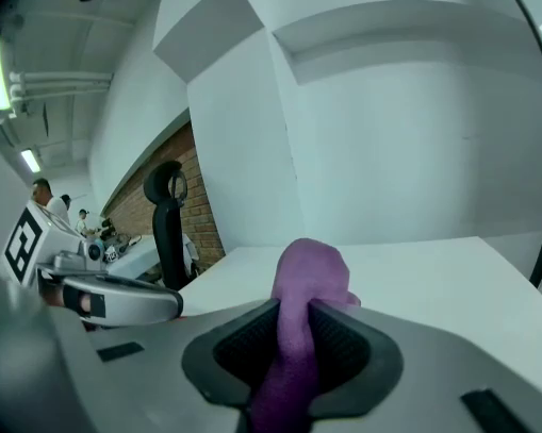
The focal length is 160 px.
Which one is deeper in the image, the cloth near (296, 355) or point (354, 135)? Point (354, 135)
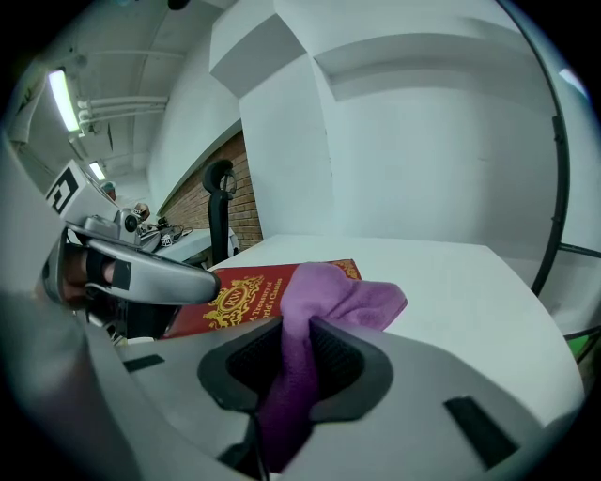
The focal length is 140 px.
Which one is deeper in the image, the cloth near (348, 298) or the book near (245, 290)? The book
